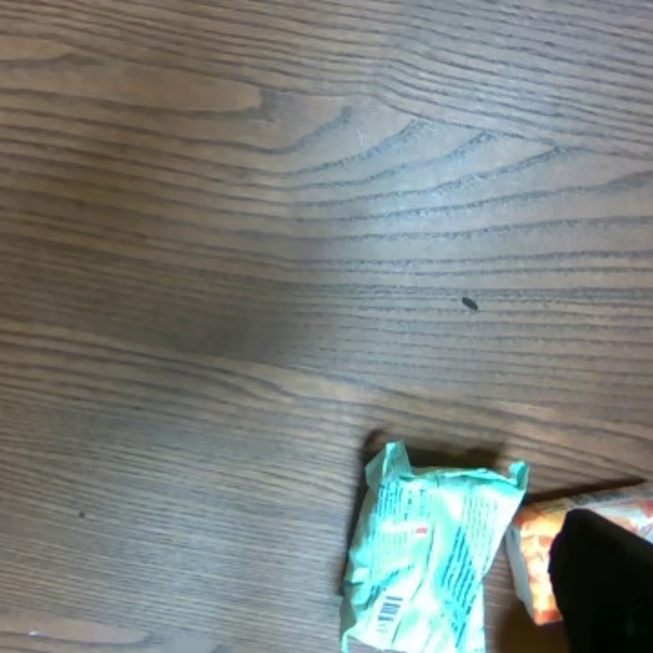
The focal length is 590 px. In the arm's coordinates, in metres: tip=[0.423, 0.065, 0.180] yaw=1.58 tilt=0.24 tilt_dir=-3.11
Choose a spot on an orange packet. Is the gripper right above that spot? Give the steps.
Orange packet: at (632, 506)
Spot straight below the gripper: (265, 317)
Gap right in the image: about 0.180 m
Gap up in the image: about -0.090 m
Image right, in the arm's axes = (cos(yaw), sin(yaw)) = (cos(1.58), sin(1.58)) = (-0.009, 1.000)
Image up, in the arm's axes = (-sin(yaw), cos(yaw)) = (-1.000, -0.009)
Move = gap right * image right + gap up * image up = 0.180 * (-0.009, 1.000) + (-0.090) * (-1.000, -0.009) = (0.088, 0.181) m
Goal = tip + move = (0.423, 0.065) + (0.088, 0.181) = (0.511, 0.246) m
Distance to move = sqrt(0.088^2 + 0.181^2) = 0.201 m
Lined up (within 0.02 m)? 0.201 >= 0.02, so no
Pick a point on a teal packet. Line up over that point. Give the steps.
Teal packet: at (438, 510)
Spot straight below the gripper: (265, 317)
Gap right in the image: about 0.079 m
Gap up in the image: about -0.082 m
Image right, in the arm's axes = (cos(yaw), sin(yaw)) = (cos(1.58), sin(1.58)) = (-0.009, 1.000)
Image up, in the arm's axes = (-sin(yaw), cos(yaw)) = (-1.000, -0.009)
Move = gap right * image right + gap up * image up = 0.079 * (-0.009, 1.000) + (-0.082) * (-1.000, -0.009) = (0.081, 0.080) m
Goal = tip + move = (0.423, 0.065) + (0.081, 0.080) = (0.504, 0.145) m
Distance to move = sqrt(0.081^2 + 0.080^2) = 0.114 m
Lined up before moving (within 0.02 m)? 0.114 >= 0.02, so no
